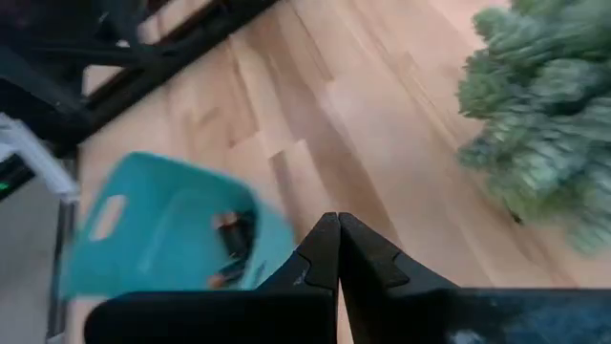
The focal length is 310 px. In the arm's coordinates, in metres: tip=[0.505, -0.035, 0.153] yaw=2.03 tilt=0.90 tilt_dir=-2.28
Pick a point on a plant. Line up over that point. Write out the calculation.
Plant: pixel (536, 86)
Going straight down, the gripper lands at: (415, 277)
Error right in the image ≈ 0.078 m
Error up in the image ≈ 0.060 m
Image right, in the arm's axes = (cos(yaw), sin(yaw)) = (cos(2.03), sin(2.03)) = (-0.443, 0.896)
Image up, in the arm's axes = (-sin(yaw), cos(yaw)) = (-0.896, -0.443)
Move = error right * image right + error up * image up = 0.078 * (-0.443, 0.896) + 0.060 * (-0.896, -0.443) = (-0.088, 0.043) m
New position = tip + move = (0.505, -0.035) + (-0.088, 0.043) = (0.417, 0.008) m
Length of the move = sqrt((-0.088)^2 + 0.043^2) = 0.098 m
Lined up to begin with (within 0.02 m)? 0.098 >= 0.02, so no
